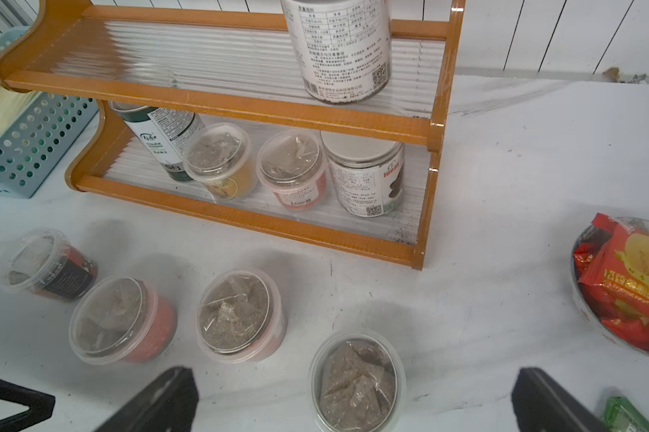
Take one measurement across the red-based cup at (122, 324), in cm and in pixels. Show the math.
True span ≈ 7.6 cm
Opposite edges: (120, 276), (124, 360)
Span in pixels = √((124 - 120)² + (360 - 276)²) = 84 px
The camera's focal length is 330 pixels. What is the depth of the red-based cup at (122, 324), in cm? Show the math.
Depth = focal length × true span / span in pixels = 330 × 7.6 / 84 = 29.9 cm
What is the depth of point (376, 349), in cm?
27.1
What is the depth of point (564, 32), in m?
0.480
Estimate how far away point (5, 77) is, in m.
0.373
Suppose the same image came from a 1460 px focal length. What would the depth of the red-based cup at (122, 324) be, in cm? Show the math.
Depth = focal length × true span / span in pixels = 1460 × 7.6 / 84 = 132.1 cm
